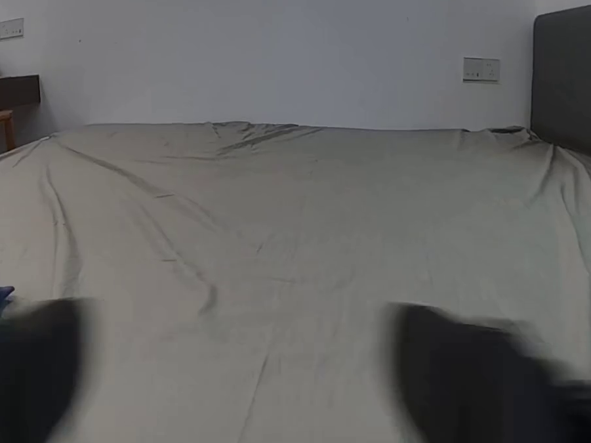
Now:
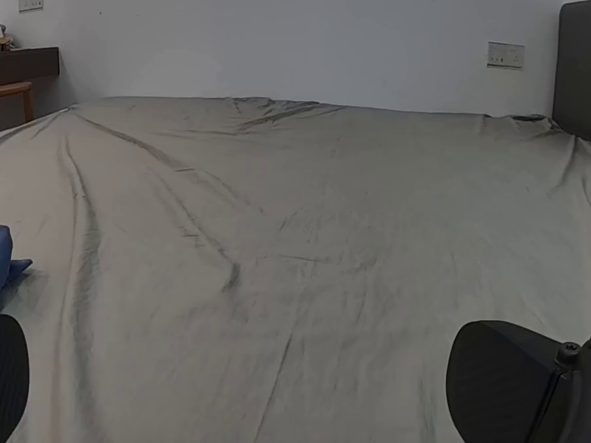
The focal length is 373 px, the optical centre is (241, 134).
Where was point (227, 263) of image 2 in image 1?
[205, 286]
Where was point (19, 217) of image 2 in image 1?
[1, 244]
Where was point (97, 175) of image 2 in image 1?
[77, 202]
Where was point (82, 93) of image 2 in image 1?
[63, 121]
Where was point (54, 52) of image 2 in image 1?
[35, 80]
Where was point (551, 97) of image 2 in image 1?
[529, 108]
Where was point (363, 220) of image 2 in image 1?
[340, 239]
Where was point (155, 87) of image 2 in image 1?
[135, 114]
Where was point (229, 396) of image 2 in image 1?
[208, 413]
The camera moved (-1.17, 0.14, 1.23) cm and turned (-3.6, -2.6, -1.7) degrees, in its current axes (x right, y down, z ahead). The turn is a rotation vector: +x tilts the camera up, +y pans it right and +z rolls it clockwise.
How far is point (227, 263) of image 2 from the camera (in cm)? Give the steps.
Same point in image 1: (205, 286)
Lens distortion: too large to triangulate
Depth ≈ 41.5 cm
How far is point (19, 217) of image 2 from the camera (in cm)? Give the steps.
Same point in image 1: (1, 244)
Lens distortion: too large to triangulate
Depth ≈ 49.4 cm
